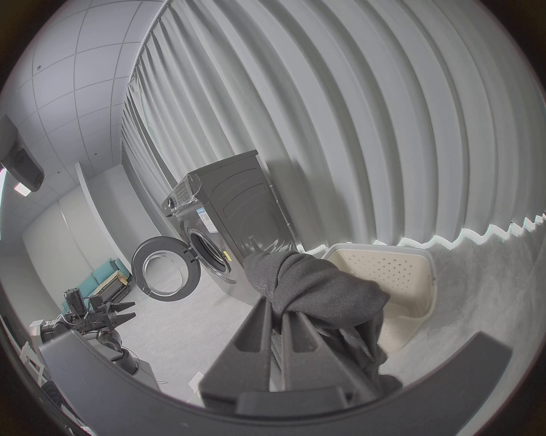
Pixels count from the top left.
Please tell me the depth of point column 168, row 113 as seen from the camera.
1.084m
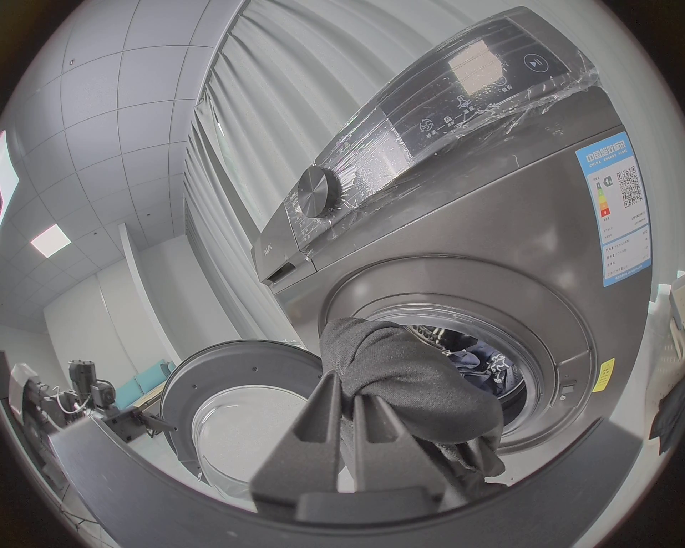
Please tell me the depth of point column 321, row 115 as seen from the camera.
0.706m
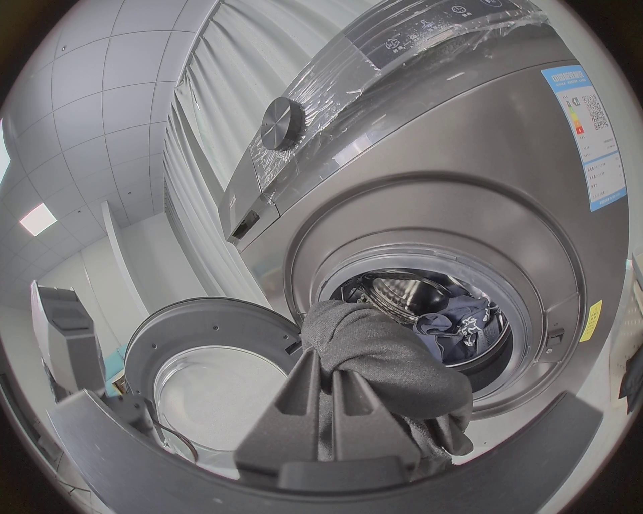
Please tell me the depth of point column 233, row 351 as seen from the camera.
0.273m
